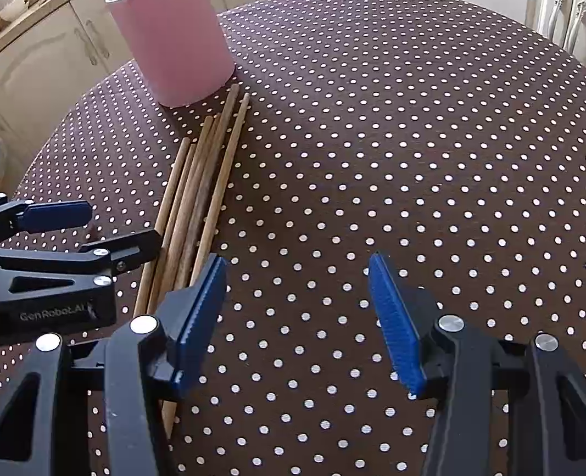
Input: Any cup in view? (yes/no)
Output: Yes.
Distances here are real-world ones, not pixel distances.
Input: Any idea how far the spot at (381, 3) is from the spot at (545, 57)?
Output: 7in.
Input: Is the chopsticks near (197, 187) less than 3in away from where the picture was taken? (yes/no)
Output: No.
